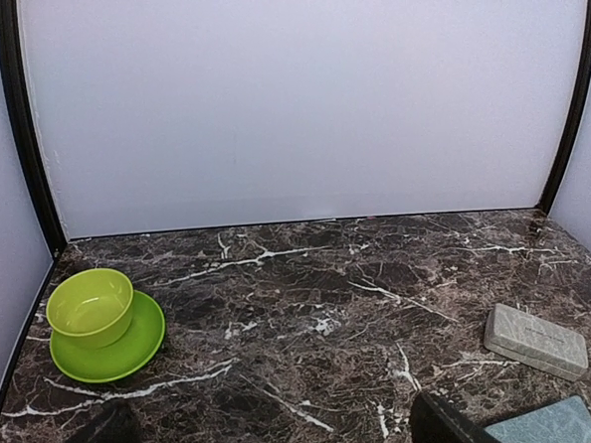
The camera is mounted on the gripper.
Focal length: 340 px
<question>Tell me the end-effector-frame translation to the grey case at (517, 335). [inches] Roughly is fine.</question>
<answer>right by 12 inches, then down by 6 inches, then forward by 8 inches</answer>
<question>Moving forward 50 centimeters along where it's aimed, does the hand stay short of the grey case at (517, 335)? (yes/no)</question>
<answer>no</answer>
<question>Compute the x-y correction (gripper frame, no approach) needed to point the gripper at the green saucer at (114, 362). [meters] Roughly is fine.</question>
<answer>left by 0.18 meters, then down by 0.18 meters</answer>
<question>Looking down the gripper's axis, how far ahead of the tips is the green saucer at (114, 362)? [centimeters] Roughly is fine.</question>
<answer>20 centimeters</answer>
